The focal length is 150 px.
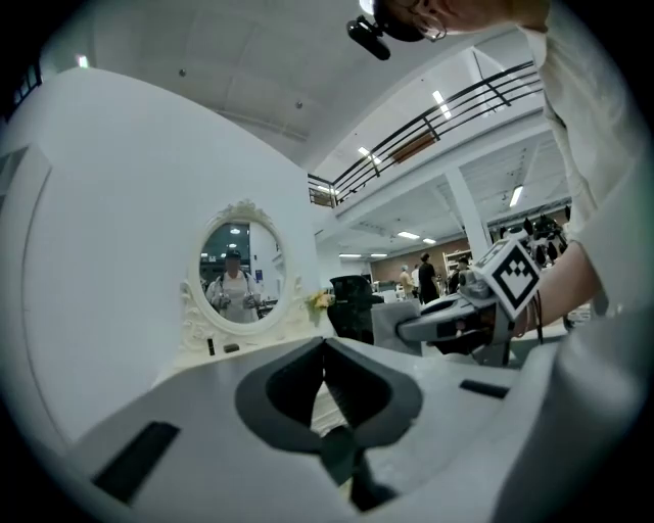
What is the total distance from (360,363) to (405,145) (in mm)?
3628

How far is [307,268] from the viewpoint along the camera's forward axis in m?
0.965

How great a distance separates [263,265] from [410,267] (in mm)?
5618

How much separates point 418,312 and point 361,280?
2.627 ft

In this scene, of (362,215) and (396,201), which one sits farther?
(362,215)

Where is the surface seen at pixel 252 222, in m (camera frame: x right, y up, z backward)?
(-0.433, 0.228, -0.834)

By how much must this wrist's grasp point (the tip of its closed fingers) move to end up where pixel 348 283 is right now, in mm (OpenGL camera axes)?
(138, -97, -905)

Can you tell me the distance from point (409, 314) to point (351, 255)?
16.426 ft

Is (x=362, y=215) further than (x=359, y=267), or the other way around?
(x=359, y=267)

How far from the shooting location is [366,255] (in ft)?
17.309

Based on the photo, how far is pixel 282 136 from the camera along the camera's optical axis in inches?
154.82

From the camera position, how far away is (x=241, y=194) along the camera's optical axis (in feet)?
2.605

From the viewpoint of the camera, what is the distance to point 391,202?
271.7cm

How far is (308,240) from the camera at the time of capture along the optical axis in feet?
3.367

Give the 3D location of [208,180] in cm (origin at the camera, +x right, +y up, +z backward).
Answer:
(-66.7, 45.8, -68.4)

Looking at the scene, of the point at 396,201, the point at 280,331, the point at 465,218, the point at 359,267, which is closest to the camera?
the point at 280,331

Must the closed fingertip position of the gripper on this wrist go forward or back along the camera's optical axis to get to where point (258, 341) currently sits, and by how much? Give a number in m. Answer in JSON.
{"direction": "forward", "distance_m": 0.562}

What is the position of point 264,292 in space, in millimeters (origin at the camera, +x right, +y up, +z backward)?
(-346, -174, -801)

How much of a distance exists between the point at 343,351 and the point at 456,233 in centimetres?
709.0

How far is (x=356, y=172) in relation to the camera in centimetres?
337.5

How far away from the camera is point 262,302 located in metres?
0.777

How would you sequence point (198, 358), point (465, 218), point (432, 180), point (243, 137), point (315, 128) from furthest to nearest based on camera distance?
point (315, 128)
point (432, 180)
point (465, 218)
point (243, 137)
point (198, 358)

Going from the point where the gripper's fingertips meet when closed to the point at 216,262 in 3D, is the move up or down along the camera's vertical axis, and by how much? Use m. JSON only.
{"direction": "up", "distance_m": 0.049}

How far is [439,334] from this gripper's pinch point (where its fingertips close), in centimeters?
15.0

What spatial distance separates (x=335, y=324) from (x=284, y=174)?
1.173 m

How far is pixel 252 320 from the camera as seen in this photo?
28.13 inches

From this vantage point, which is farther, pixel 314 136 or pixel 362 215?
pixel 314 136
